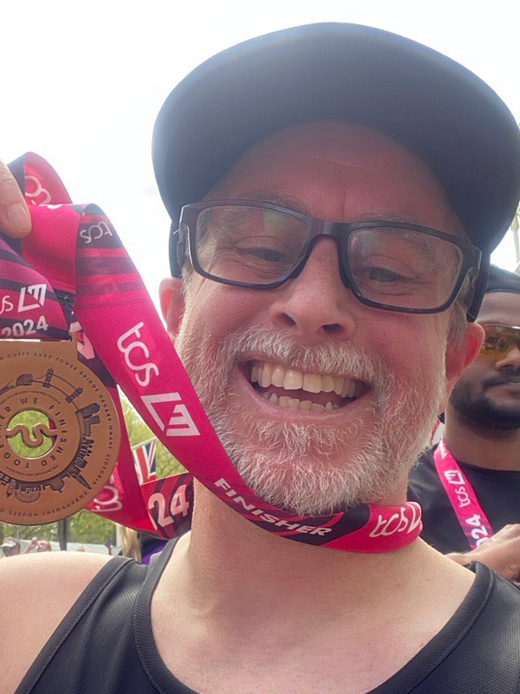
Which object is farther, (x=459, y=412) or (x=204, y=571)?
(x=459, y=412)

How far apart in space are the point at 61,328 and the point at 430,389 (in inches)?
35.2

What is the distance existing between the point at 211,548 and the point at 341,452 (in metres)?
0.41

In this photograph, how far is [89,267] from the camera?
4.84ft

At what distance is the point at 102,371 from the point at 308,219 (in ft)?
1.92

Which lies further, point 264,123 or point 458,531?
point 458,531

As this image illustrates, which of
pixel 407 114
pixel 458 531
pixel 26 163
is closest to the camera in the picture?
pixel 26 163

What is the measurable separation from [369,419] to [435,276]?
373 mm

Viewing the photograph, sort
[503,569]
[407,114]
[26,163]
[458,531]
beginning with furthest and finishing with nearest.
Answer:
[458,531] > [503,569] > [407,114] > [26,163]

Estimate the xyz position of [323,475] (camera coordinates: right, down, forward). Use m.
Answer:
(0.14, 0.28, 1.69)

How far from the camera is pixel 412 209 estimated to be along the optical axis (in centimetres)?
190

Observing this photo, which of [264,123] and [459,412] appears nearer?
[264,123]

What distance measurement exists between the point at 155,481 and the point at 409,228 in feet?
4.59

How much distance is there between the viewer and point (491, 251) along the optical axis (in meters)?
2.15

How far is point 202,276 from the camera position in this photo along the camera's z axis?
1.87 metres

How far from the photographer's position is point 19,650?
67.3 inches

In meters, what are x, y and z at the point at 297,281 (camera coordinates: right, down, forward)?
(0.08, -0.14, 1.77)

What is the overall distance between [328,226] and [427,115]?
15.2 inches

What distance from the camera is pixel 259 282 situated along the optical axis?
180 cm

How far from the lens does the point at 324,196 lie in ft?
6.07

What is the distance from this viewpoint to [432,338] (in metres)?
1.85

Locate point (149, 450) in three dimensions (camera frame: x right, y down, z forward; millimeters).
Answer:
(-612, 577, 4311)

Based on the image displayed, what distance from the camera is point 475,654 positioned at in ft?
4.96
